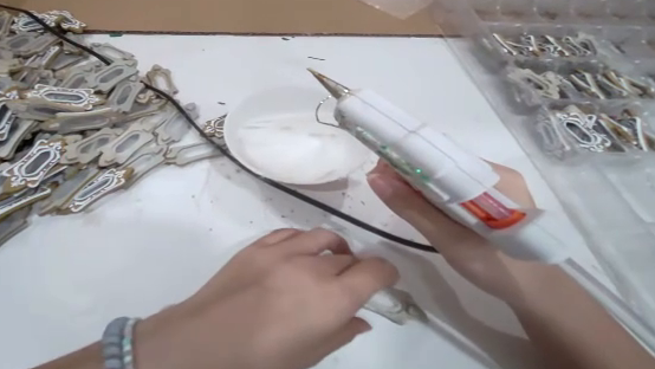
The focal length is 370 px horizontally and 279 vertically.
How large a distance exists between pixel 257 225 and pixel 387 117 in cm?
17.4

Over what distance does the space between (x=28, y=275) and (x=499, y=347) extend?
0.308 m

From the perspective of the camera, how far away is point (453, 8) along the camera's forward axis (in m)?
0.442

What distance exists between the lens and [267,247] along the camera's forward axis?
244 millimetres

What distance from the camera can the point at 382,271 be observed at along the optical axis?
0.243m

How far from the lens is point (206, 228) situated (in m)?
0.286

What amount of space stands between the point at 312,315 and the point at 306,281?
0.062ft

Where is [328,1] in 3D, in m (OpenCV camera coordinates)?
(0.008, -0.316, 0.435)

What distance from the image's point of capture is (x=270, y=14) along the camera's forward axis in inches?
15.93

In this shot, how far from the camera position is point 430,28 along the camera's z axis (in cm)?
44.7

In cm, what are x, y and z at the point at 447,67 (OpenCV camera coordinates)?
(13.8, -17.7, 42.4)

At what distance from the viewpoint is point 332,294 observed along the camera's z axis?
0.218 m

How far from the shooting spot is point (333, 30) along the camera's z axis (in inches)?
16.38

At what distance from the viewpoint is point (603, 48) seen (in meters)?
0.441

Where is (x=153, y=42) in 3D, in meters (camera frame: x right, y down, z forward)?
(-0.191, -0.203, 0.351)

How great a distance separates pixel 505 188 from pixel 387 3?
1.332ft
